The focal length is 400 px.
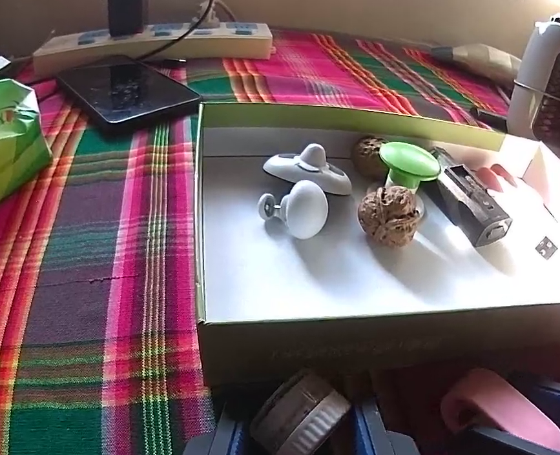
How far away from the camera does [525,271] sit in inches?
7.47

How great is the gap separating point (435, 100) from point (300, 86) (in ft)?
0.486

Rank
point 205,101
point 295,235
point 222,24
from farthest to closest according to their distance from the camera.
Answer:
point 222,24
point 205,101
point 295,235

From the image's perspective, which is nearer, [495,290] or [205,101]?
[495,290]

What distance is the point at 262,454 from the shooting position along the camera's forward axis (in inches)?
4.35

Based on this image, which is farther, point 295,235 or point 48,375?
point 295,235

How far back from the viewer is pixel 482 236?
0.193 meters

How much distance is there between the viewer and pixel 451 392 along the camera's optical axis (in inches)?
4.70

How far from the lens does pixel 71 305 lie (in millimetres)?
145

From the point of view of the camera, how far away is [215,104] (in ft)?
0.688

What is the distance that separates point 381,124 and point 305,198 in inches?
3.73

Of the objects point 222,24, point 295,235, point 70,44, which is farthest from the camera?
point 222,24

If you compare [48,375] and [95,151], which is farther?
[95,151]

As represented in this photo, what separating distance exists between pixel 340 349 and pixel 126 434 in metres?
0.076

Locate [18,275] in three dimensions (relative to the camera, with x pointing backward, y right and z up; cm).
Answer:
(-15.3, -12.0, -1.6)

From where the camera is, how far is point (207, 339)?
0.105 meters

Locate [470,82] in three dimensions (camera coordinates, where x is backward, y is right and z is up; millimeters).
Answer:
(-475, 252, 209)

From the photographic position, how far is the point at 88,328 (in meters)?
0.138

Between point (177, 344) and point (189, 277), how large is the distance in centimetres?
3.3

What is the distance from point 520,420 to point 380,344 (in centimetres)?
5.6

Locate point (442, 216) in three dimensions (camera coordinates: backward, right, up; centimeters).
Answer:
(-21.5, 9.2, 0.9)

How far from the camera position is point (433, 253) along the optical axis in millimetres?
189

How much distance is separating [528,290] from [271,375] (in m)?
0.147
